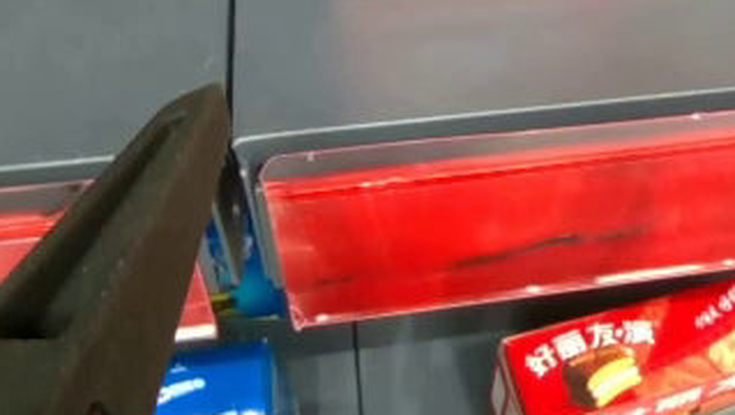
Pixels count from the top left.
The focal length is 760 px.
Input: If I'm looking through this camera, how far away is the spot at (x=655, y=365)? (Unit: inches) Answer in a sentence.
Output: The spot at (x=655, y=365) has a depth from the camera of 18in.
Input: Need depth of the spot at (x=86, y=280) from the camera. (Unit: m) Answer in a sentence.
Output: From where the picture was taken, the spot at (x=86, y=280) is about 0.09m away.
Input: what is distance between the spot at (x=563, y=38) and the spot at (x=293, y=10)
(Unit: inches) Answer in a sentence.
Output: Going straight from the spot at (x=563, y=38) to the spot at (x=293, y=10) covers 3in.
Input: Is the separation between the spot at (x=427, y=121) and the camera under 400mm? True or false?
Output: True
